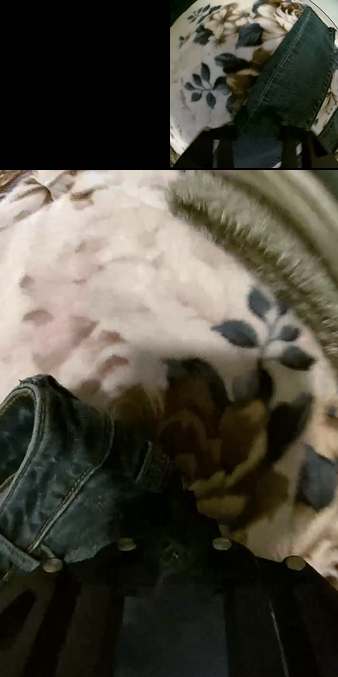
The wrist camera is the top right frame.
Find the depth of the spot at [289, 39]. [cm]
8.5
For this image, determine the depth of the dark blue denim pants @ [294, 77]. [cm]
8.7
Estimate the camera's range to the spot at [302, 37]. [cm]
8.2
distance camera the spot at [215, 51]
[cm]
8.3
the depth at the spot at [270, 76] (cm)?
8.5
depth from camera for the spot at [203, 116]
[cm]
8.6
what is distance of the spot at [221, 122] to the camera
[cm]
8.8
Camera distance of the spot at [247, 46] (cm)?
8.5
